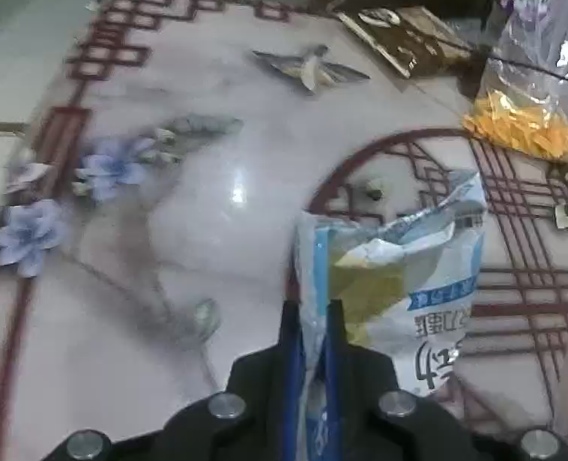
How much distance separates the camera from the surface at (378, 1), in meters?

~1.013 metres

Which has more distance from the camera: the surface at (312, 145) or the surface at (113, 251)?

The surface at (312, 145)

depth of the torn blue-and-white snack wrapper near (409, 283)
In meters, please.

~0.146 metres

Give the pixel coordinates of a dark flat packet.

(409, 43)

